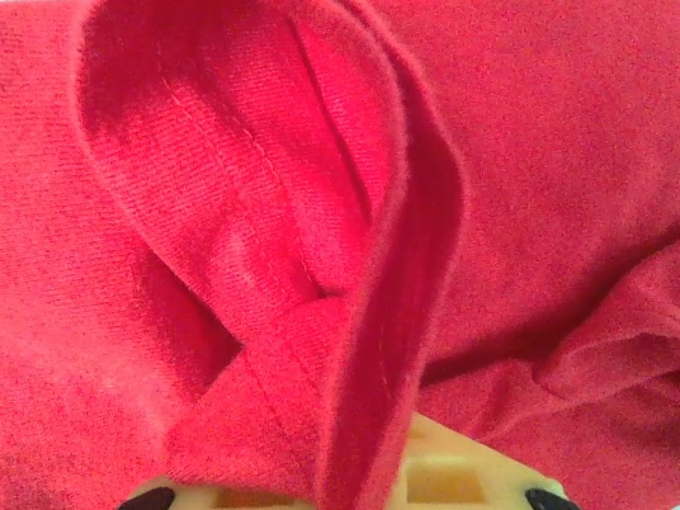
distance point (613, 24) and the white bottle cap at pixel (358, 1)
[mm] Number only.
White bottle cap not found.
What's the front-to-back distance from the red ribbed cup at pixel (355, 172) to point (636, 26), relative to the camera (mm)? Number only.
No red ribbed cup in this image.
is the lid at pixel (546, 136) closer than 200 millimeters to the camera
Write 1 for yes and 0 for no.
Can't see any lid.
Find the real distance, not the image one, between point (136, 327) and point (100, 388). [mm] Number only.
20
